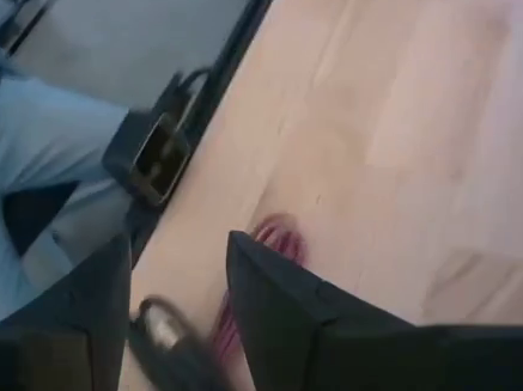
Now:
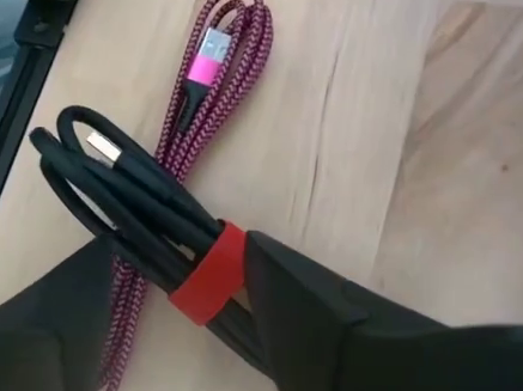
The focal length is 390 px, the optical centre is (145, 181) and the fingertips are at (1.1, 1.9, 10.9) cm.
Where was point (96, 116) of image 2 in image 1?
[170, 303]
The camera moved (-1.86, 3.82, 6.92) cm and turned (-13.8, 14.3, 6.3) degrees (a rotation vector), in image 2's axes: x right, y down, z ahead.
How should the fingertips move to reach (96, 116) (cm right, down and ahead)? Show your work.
Same point in image 1: (170, 303)
Lens distortion: small
With the camera's turn undone = (170, 303) rotated by (13.8, -14.3, -6.3) degrees = (80, 208)
Disparity in y = 208 − 116 = 92 px
Pixels from centre = 208 − 181 = 27 px
Depth = (focal length × move down − pixels from centre × move ahead) / disparity = (390 × 3.82 − 27 × 6.92) / 92 = (1489.8 − 186.84) / 92 = 1302.96 / 92 = 14.2 cm
Right of the camera = (x − centre x) × depth / focal length = (96 − 145) × 14.2 / 390 = -1.8 cm
Down from the camera = (y − centre y) × depth / focal length = (116 − 181) × 14.2 / 390 = -2.4 cm
Offset = (right, down, depth) − fingertips = (-1.8, -2.4, 14.2) − (1.1, 1.9, 10.9) = (-2.9, -4.3, 3.3) cm
If I closed now, would that point be between the fingertips? no
